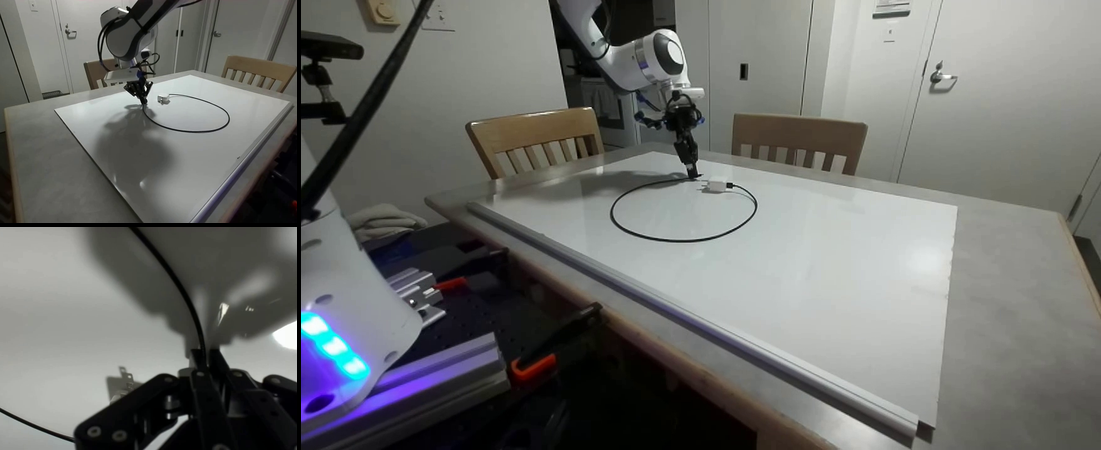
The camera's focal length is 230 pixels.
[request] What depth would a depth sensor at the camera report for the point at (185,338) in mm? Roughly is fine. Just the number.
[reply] 175
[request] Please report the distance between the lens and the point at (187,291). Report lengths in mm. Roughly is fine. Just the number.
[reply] 152
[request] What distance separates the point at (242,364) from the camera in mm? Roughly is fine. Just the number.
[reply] 172
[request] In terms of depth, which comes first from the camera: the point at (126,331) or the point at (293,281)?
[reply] point at (293,281)
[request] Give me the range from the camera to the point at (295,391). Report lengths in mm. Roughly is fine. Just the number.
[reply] 104
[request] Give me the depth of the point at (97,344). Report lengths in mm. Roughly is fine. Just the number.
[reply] 205
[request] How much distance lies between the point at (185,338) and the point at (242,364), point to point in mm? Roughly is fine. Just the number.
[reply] 49
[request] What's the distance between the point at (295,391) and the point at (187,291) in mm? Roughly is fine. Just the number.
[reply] 87
